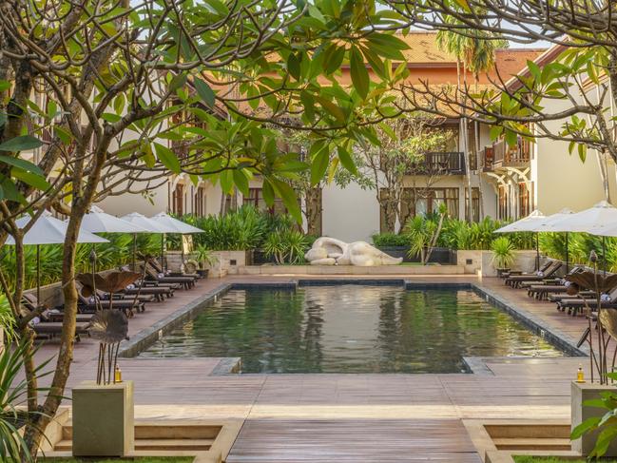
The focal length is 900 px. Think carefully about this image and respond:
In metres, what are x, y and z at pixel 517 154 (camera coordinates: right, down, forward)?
(7.90, -2.91, 34.03)

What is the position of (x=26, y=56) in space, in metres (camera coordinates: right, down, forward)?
(-0.95, -0.59, 3.05)

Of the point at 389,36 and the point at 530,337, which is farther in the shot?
the point at 530,337

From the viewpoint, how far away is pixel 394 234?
34.4m

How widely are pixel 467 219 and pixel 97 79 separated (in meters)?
37.0

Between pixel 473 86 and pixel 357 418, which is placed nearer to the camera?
pixel 357 418

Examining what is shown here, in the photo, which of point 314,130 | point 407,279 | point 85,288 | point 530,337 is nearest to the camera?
point 314,130

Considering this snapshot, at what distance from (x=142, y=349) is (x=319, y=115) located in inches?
424

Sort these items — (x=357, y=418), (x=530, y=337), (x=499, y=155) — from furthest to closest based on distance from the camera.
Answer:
(x=499, y=155), (x=530, y=337), (x=357, y=418)

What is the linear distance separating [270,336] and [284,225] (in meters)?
16.6

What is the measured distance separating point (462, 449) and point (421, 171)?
32039 millimetres

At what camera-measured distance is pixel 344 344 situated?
1494 cm

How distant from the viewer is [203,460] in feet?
19.7

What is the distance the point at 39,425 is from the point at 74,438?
2.37 metres

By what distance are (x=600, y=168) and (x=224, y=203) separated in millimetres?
14353

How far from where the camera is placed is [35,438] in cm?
439

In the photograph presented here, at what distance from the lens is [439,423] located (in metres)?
7.90

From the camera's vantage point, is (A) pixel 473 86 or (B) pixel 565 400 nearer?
(B) pixel 565 400

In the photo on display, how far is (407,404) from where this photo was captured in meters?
8.91

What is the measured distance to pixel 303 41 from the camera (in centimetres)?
338

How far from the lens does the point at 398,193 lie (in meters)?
36.0

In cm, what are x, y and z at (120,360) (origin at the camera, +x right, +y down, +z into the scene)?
(-249, 171, 1193)

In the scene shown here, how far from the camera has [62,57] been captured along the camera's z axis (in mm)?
5505
